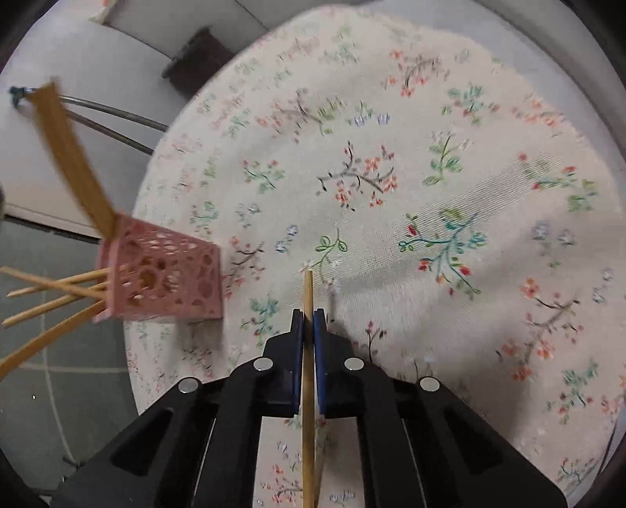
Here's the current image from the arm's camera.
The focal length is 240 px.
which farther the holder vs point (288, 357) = the holder
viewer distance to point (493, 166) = 3.9 in
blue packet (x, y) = not in frame
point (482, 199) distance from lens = 4.0 in
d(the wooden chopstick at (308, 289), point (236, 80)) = 12.0 in
